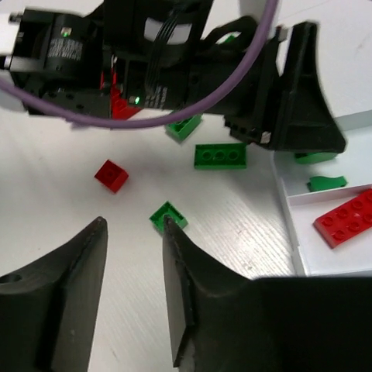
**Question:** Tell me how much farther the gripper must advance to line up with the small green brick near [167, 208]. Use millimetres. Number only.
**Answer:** 135

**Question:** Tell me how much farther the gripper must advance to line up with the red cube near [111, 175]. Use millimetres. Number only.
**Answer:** 192

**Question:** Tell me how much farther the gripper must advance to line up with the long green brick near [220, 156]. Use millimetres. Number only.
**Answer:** 193

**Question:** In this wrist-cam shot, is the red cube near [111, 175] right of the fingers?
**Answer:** no

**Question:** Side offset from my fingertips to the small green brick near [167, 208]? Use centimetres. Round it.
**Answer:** right by 3

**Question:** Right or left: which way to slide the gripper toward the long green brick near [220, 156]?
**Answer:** right

